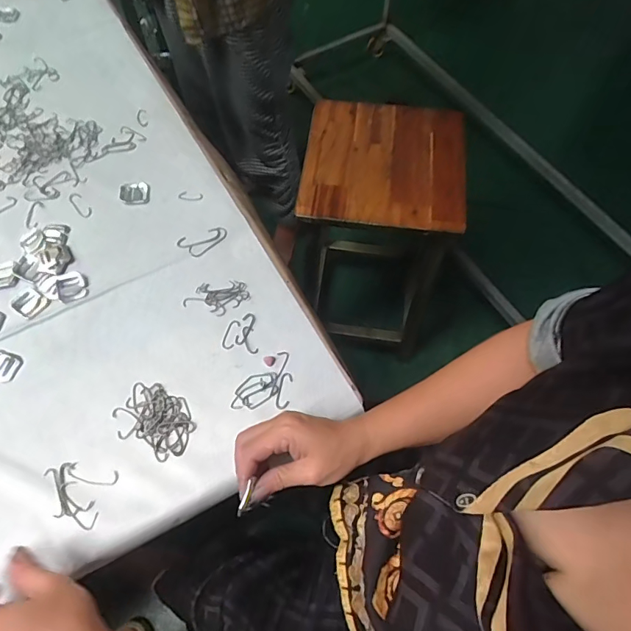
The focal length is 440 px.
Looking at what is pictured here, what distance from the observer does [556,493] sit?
0.742 ft

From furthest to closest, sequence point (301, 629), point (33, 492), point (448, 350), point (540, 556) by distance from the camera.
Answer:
point (448, 350) → point (301, 629) → point (33, 492) → point (540, 556)

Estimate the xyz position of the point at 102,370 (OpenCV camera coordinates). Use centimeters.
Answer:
(-22.6, 5.8, 47.1)

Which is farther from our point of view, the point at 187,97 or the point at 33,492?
the point at 187,97

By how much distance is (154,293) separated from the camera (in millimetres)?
508

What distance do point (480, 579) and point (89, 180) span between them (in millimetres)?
609

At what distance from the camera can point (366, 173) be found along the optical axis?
806 mm

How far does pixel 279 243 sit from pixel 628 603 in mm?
1264

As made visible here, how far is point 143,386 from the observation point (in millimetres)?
461

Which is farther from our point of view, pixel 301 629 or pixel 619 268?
pixel 619 268

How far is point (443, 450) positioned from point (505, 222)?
1.25 metres

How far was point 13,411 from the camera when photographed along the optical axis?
1.486 ft

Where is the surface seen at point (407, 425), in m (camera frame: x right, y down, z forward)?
(0.082, 0.099, 0.399)

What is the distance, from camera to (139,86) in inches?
25.49

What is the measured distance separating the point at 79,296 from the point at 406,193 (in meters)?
0.55

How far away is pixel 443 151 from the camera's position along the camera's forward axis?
0.84 metres

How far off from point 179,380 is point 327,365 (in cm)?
15.6

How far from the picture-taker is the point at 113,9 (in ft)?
2.42

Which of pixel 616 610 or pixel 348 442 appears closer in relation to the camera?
pixel 616 610

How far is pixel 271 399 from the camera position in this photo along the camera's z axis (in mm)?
455

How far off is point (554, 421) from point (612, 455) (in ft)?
0.21

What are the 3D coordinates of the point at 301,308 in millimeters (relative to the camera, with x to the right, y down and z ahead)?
(-15, -8, 498)

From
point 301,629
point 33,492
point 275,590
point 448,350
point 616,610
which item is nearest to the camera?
point 616,610
